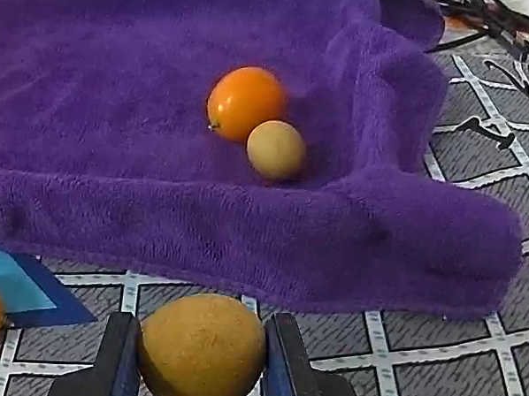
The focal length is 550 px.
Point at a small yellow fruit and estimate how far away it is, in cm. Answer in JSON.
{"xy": [276, 148], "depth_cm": 21.6}
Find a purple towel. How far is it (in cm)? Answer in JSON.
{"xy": [103, 120], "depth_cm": 26.8}
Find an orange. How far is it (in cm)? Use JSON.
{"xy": [247, 102], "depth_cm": 23.3}
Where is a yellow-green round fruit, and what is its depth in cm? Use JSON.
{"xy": [203, 363], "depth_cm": 10.1}
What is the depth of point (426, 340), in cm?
16.7
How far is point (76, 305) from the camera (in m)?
0.19
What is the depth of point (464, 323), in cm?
16.9
